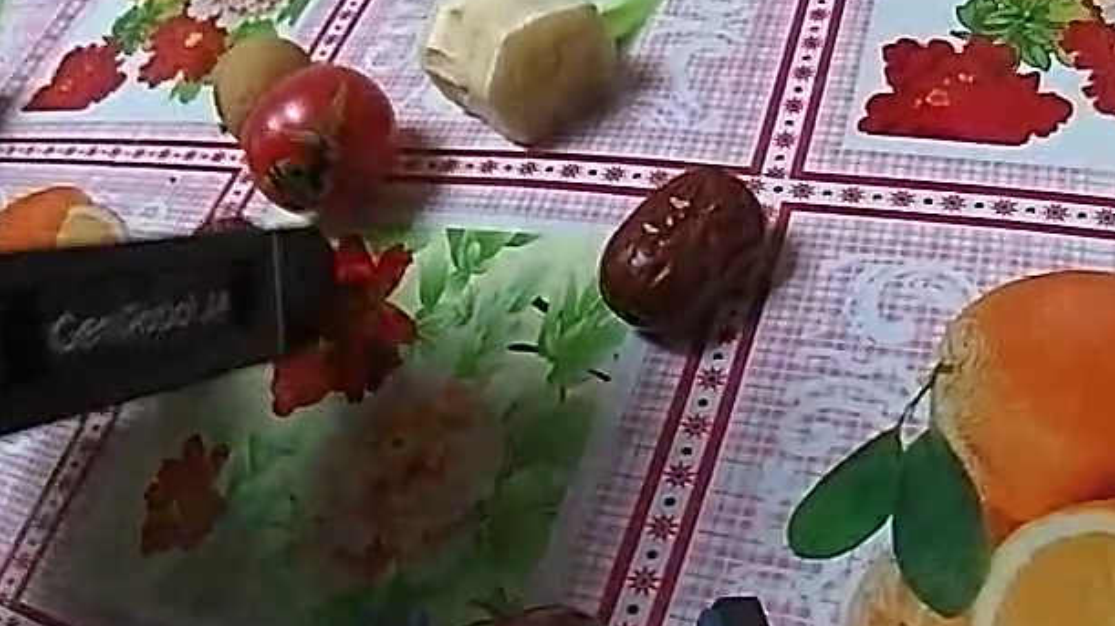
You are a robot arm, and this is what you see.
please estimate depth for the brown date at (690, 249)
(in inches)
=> That's 7.3 in.
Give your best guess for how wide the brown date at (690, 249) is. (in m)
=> 0.030 m or so.
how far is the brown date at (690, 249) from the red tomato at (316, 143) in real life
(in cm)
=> 7.8 cm
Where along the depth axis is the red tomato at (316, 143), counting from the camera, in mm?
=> Maybe 214 mm.
